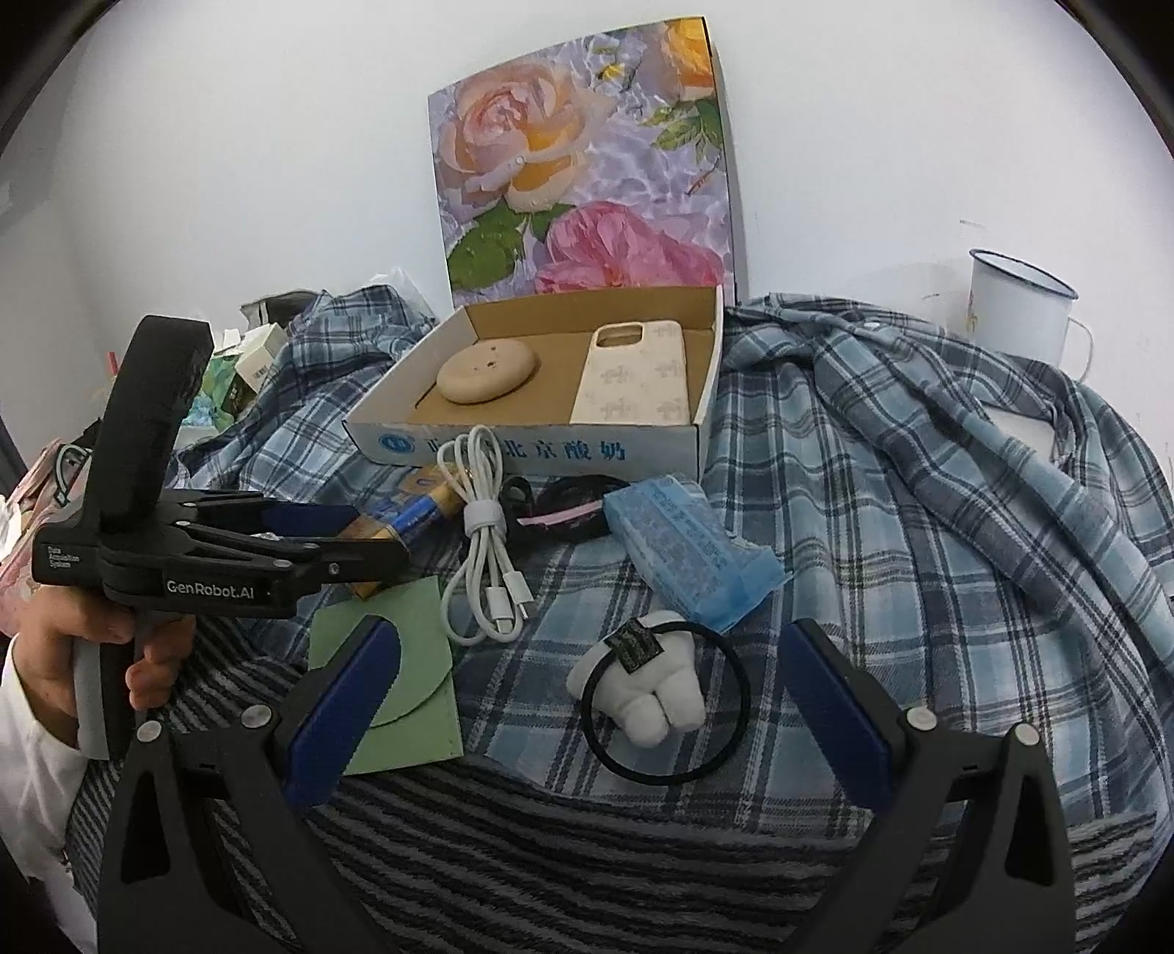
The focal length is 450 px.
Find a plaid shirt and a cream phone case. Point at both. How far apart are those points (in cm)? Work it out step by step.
Plaid shirt: pixel (915, 574), depth ≈ 15.1 cm
Cream phone case: pixel (633, 369), depth ≈ 29.4 cm
Difference across the image ≈ 15.8 cm
Depth difference = 29.4 - 15.1 = 14.3 cm
Total distance = √(difference across the image² + depth difference²) = √(15.8² + 14.3²) = 21.3 cm
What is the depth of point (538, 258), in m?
0.380
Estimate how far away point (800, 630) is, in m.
0.095
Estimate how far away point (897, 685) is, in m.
0.122
